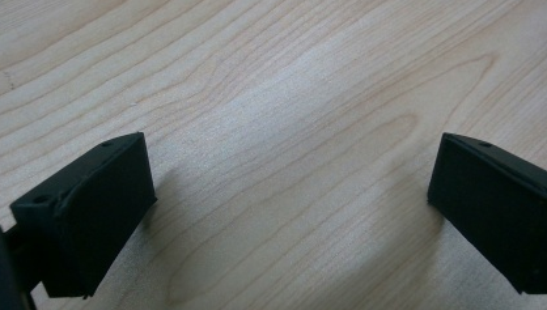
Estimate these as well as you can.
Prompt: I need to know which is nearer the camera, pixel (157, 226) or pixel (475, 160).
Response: Pixel (475, 160).

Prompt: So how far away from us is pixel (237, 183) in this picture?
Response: About 9.7cm.

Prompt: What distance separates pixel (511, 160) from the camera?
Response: About 6.5cm.

